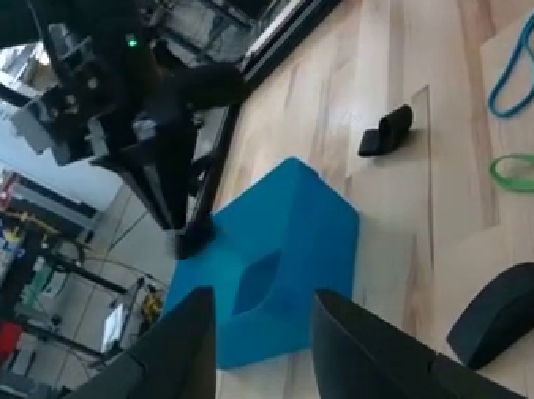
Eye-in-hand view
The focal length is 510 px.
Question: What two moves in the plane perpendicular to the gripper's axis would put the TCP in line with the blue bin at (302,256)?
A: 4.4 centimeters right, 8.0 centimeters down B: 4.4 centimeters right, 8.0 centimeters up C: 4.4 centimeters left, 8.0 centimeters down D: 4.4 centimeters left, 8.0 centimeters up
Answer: A

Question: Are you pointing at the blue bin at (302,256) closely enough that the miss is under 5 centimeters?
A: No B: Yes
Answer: A

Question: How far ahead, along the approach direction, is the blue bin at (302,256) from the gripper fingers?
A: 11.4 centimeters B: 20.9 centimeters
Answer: B

